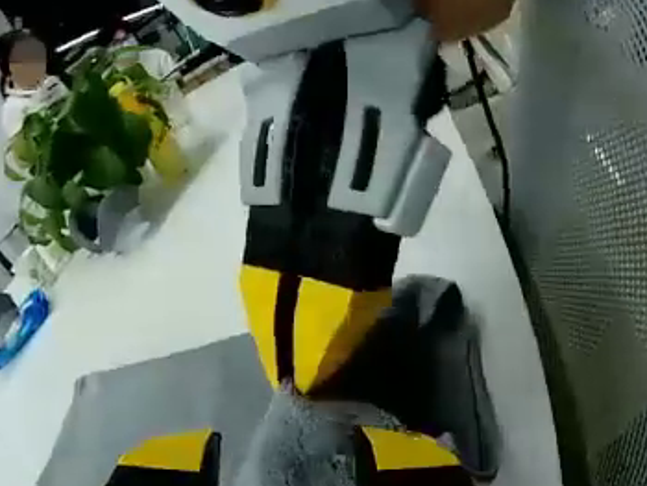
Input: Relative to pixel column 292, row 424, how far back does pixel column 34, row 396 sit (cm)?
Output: Roughly 24.3 cm farther from the camera.
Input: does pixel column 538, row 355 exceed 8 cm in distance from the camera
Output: yes
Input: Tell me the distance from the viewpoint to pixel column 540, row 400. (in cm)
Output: Its depth is about 15.9 cm.
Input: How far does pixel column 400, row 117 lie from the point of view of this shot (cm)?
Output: Roughly 11.2 cm.
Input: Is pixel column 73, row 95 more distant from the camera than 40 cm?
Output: yes
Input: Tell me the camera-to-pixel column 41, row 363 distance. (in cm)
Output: It's roughly 42.9 cm from the lens.
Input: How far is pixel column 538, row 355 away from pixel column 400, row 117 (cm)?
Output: Somewhere around 14.6 cm.
